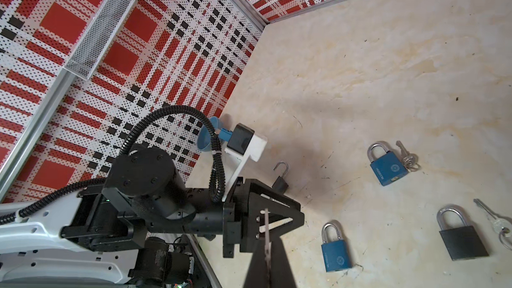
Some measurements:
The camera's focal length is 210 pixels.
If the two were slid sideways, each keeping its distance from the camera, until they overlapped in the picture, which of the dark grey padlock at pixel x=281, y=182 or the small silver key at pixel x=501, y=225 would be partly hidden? the dark grey padlock
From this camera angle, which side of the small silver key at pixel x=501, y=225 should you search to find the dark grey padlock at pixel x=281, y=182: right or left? left
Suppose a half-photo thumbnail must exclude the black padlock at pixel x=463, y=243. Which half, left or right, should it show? left
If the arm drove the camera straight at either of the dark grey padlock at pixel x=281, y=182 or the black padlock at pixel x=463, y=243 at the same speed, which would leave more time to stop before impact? the dark grey padlock
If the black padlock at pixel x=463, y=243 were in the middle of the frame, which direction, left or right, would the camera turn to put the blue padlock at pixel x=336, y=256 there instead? left
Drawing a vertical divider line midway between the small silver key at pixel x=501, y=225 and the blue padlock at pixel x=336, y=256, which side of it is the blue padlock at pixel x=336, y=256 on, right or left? left
